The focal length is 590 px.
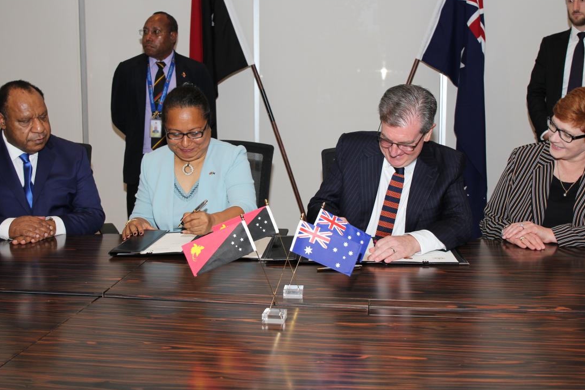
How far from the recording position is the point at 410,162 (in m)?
2.68

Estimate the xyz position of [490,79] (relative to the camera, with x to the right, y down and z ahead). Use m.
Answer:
(1.81, -1.06, 5.39)

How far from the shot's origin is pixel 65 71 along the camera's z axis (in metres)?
5.69

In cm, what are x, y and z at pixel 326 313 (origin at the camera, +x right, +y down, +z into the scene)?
(10, 36, 180)

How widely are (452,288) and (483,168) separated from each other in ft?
10.8

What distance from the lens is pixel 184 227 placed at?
2.75m

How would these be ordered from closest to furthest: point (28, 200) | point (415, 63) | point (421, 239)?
point (421, 239), point (28, 200), point (415, 63)

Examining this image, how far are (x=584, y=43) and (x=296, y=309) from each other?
3743 millimetres

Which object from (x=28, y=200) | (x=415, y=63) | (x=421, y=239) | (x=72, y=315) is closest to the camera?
(x=72, y=315)

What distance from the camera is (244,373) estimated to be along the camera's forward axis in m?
1.42

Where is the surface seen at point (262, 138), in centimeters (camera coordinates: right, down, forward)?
(-28, -54, 565)

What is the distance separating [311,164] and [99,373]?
4327mm

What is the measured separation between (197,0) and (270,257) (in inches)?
138

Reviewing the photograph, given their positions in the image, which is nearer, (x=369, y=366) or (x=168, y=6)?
(x=369, y=366)

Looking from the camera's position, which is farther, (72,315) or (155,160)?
(155,160)

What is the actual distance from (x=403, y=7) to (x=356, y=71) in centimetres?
71

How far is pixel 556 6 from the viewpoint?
522 centimetres

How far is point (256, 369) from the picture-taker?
1.44 metres

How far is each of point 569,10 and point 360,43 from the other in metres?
1.75

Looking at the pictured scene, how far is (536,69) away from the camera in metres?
4.65

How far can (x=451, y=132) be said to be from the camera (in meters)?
5.51

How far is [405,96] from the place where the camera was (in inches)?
98.3

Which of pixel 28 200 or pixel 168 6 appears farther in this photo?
pixel 168 6
